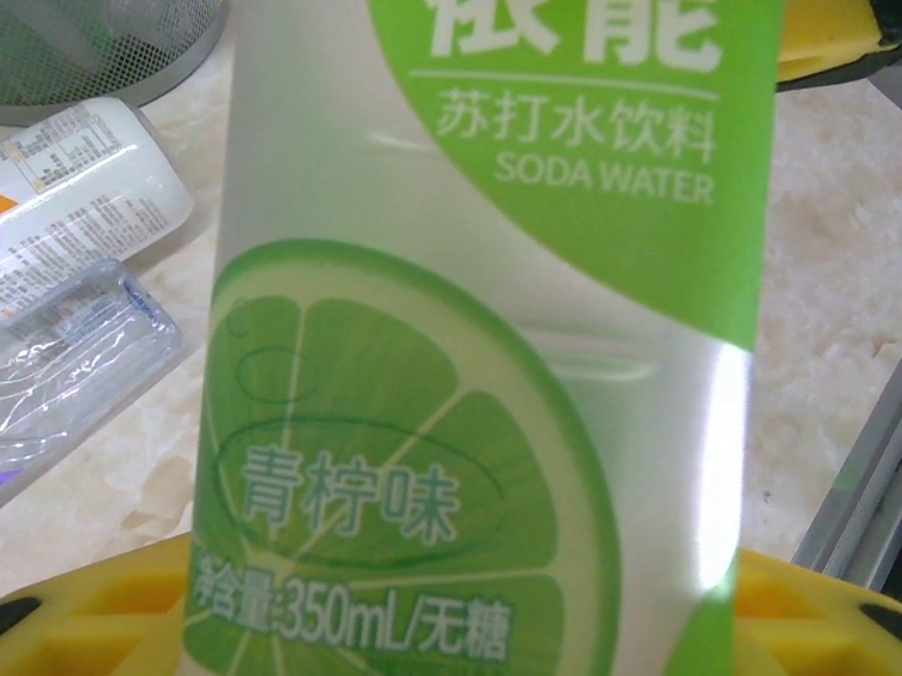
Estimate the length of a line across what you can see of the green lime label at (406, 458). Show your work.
Physical span ~ 3.6 cm
Opposite edges: (199, 458), (596, 458)
Apparent span = 596 - 199 = 397 px
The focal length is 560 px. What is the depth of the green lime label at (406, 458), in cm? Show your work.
Distance from the camera = focal length * physical span / apparent span = 560 * 3.6 / 397 = 5.1 cm
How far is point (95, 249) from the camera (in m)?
0.24
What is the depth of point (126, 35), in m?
0.28
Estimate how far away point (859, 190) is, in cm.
42.0
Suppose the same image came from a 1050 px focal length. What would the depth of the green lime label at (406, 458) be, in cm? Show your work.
Distance from the camera = focal length * physical span / apparent span = 1050 * 3.6 / 397 = 9.5 cm
